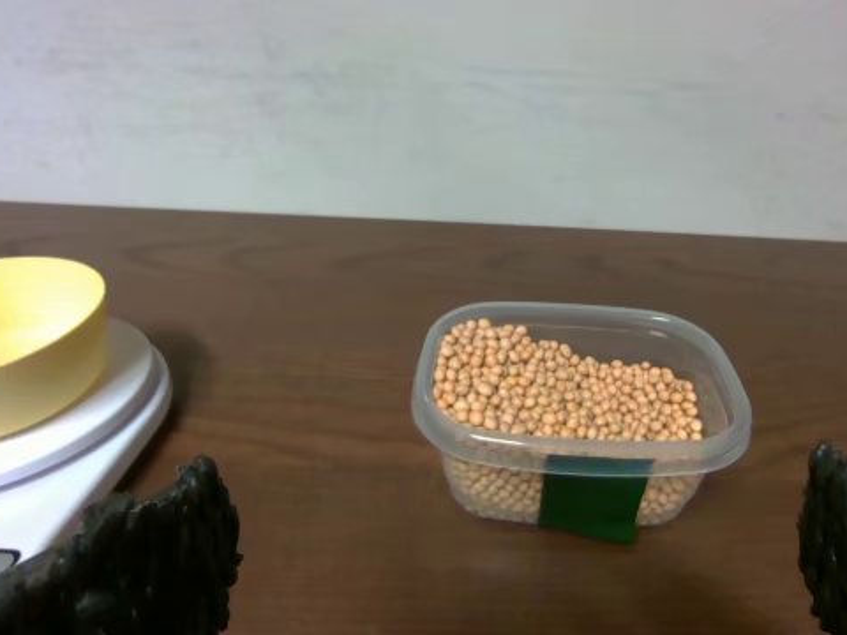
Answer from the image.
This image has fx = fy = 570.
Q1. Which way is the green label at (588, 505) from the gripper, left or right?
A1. Hmm, right.

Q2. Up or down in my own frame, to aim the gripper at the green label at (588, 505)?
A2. To aim directly at the green label at (588, 505), the end effector must shift, in its own frame, down.

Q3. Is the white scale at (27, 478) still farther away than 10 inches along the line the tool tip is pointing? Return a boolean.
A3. false

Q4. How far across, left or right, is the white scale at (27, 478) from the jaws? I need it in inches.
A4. 8.9 inches left to line up with the white scale at (27, 478).

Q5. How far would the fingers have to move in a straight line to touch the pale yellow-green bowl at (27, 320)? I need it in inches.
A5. 14.1 inches from the fingertips.

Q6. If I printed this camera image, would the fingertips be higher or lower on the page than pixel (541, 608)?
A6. In the camera image, the fingertips appear higher than pixel (541, 608).

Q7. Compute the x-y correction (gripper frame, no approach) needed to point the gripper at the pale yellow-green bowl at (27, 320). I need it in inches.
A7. The in-plane displacement from the gripper axis to the pale yellow-green bowl at (27, 320) amounts to 10.8 inches left and 2.6 inches down.

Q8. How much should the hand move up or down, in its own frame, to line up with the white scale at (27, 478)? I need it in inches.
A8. The gripper's vertical error to the white scale at (27, 478), expressed in its own frame, is 4.3 inches down.

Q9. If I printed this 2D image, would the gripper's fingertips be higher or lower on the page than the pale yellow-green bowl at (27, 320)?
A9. The gripper's fingertips are lower in the 2D image.

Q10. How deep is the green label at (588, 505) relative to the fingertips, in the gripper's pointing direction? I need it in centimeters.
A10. 13.8 centimeters along the approach axis.

